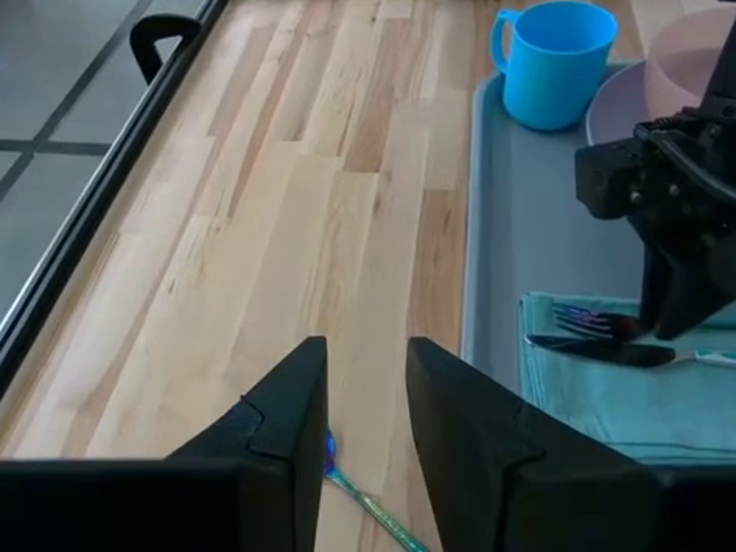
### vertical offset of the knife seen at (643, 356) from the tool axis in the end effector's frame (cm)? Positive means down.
11.5

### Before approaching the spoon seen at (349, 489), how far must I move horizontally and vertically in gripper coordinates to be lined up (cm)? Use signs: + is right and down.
(0.4, 18.9)

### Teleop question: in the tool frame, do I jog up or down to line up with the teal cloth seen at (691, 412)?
down

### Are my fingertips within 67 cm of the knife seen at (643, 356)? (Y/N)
Y

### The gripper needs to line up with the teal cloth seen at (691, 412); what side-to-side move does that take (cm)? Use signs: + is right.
22.4

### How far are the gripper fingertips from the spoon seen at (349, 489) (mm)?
252

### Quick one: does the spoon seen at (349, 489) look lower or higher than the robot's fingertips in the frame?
lower

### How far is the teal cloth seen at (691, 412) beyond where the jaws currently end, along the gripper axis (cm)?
17.6

